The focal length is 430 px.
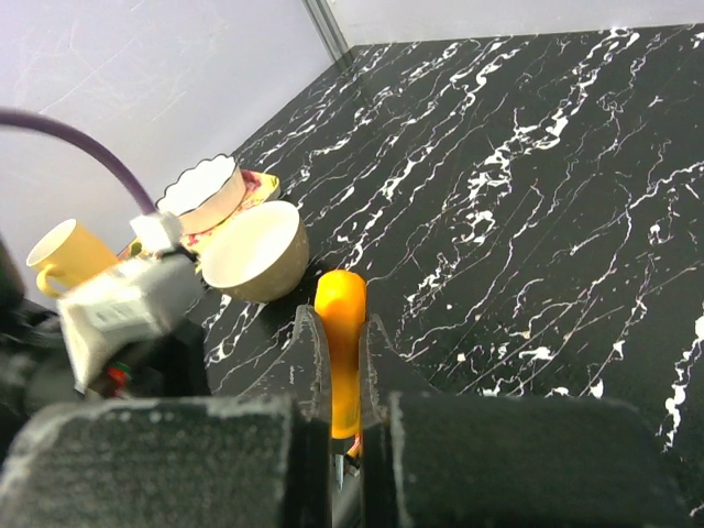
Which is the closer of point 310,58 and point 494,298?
point 494,298

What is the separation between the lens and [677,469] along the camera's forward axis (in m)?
0.225

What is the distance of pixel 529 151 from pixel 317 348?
0.401 meters

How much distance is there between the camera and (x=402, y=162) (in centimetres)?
51.8

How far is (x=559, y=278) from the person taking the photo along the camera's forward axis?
0.327m

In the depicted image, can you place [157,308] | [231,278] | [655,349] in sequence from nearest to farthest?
[157,308]
[655,349]
[231,278]

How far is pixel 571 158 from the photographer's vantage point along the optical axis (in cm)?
40.0

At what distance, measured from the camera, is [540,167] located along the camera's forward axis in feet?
1.347

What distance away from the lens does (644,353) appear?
267 millimetres

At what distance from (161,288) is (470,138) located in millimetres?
397

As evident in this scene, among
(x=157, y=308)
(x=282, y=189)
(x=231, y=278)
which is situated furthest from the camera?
(x=282, y=189)

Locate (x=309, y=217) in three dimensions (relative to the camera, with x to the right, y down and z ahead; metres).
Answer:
(-0.057, -0.063, 0.529)

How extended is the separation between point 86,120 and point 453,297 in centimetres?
63.3

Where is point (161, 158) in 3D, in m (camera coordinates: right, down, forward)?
(-0.337, -0.190, 0.739)

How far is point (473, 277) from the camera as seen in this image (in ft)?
1.187

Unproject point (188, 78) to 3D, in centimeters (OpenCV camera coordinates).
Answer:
(-28.4, -32.2, 72.5)

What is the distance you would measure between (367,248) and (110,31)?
543mm

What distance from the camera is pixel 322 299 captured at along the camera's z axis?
0.126 metres

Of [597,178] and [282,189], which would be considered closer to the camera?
[597,178]

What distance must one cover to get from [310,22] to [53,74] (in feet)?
1.473

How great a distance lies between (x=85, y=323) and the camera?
20.7 cm

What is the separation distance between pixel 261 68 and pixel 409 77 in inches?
11.84

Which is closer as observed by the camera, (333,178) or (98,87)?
(333,178)
